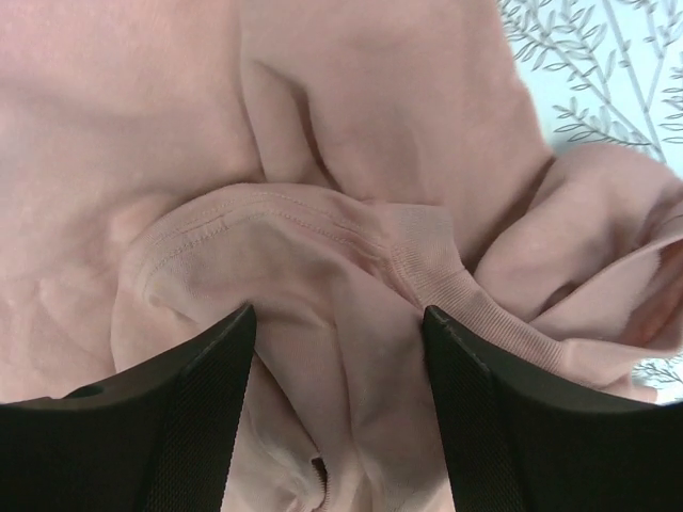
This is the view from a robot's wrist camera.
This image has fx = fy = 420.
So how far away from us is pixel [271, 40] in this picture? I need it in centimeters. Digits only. 12.7
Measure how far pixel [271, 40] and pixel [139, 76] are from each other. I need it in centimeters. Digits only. 5.6
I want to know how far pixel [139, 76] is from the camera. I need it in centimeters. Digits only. 15.0
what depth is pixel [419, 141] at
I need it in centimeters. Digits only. 14.9
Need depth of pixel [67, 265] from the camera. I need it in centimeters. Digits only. 16.0
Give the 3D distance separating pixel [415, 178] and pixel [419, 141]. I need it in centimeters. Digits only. 1.3
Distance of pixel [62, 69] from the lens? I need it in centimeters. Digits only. 14.8
